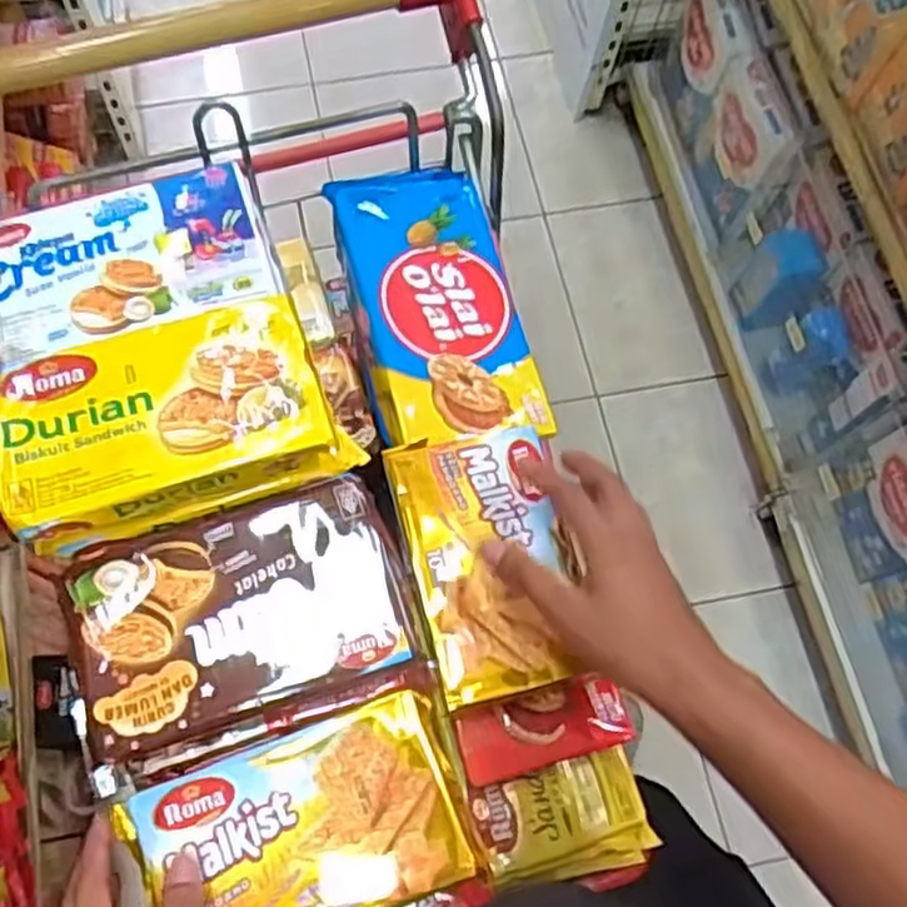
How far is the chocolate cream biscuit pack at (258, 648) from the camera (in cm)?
52.8
